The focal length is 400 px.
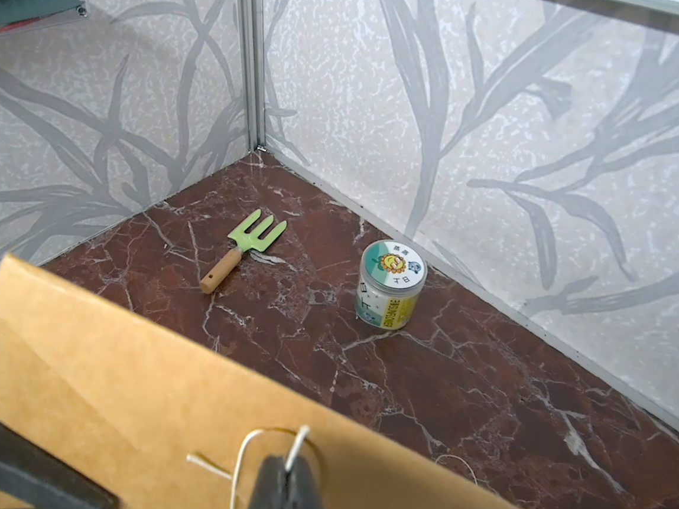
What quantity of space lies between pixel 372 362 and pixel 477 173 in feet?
0.930

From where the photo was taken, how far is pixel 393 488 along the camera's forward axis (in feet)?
0.358

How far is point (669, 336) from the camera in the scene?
531 millimetres

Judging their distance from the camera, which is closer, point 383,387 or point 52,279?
point 52,279

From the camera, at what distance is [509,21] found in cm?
47.4

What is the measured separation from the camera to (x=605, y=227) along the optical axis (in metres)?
0.520

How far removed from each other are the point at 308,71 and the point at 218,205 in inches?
10.71

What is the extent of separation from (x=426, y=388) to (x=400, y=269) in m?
0.141

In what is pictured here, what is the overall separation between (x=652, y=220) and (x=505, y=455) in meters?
0.288

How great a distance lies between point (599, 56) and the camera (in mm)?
442

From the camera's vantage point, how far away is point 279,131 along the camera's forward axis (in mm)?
819

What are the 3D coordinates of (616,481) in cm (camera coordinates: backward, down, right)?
(-48.7, 22.8, 29.2)

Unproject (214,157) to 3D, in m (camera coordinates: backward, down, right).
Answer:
(-0.808, -0.192, -0.268)

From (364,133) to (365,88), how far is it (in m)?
0.070

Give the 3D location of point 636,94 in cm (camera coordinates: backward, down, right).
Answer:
(-44.0, -14.9, 28.8)

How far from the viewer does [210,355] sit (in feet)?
0.328

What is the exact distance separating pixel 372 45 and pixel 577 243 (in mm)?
371

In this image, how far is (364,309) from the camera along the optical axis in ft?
1.843

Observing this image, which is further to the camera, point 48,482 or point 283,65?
point 283,65

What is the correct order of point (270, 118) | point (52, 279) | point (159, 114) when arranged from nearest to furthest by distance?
point (52, 279) → point (159, 114) → point (270, 118)

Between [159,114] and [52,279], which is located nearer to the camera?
[52,279]

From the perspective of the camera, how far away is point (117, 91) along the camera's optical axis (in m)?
0.589

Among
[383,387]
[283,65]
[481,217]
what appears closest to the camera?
[383,387]
